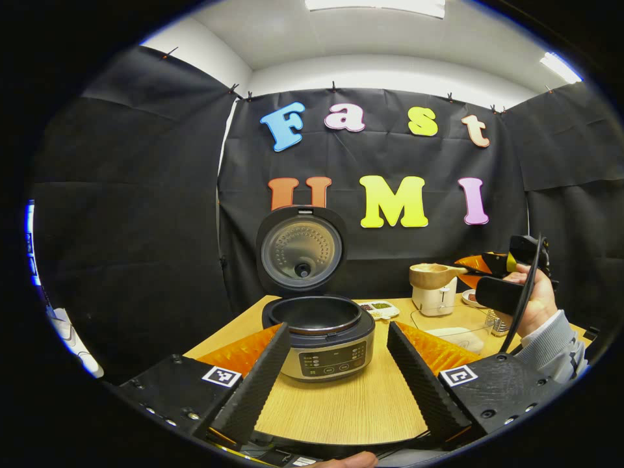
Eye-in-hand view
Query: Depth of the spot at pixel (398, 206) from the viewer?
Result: 89.4 centimetres
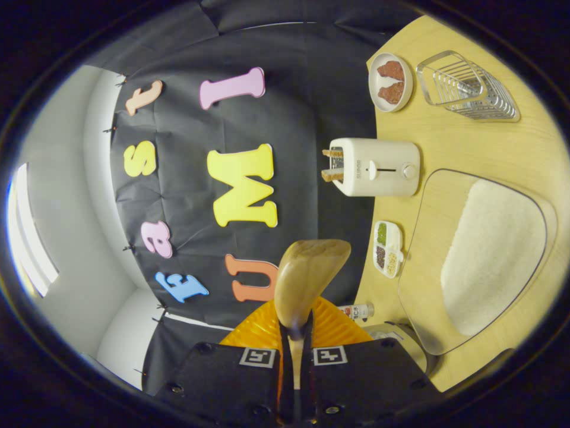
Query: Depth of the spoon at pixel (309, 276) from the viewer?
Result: 8.8 centimetres
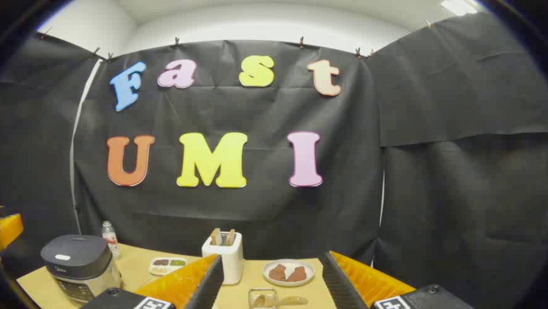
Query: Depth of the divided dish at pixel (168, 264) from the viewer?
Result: 61.8 centimetres
